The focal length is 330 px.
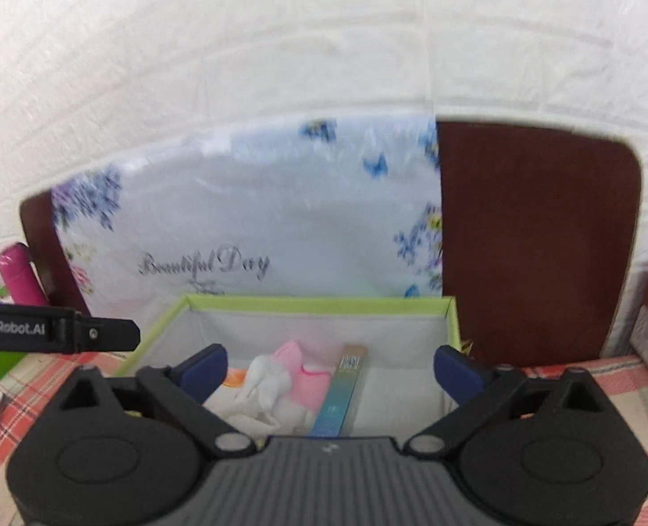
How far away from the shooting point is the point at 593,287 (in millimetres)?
243

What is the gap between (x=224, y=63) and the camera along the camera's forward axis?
0.26 metres

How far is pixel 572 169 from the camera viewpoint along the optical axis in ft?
0.69

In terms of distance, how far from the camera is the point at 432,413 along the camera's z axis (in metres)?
0.27

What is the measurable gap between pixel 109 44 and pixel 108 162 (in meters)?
0.15

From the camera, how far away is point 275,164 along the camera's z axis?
0.27 m

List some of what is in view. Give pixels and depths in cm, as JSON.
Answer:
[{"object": "slim teal carton", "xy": [341, 392], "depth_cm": 25.9}]

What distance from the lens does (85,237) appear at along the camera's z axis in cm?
34.7

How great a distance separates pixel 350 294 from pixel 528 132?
210mm

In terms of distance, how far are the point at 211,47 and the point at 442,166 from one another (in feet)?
0.77

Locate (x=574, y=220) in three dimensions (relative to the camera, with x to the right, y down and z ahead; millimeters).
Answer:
(218, -38, 227)

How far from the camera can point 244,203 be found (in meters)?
0.28

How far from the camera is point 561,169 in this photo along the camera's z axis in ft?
0.70

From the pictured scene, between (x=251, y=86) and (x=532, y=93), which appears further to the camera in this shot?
(x=251, y=86)

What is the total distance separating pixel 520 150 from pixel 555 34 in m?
0.12

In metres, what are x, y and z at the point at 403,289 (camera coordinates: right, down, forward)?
(0.070, 0.024, 0.287)

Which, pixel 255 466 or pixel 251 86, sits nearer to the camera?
pixel 255 466

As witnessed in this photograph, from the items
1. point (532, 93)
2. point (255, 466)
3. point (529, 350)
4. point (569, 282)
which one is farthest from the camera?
point (529, 350)
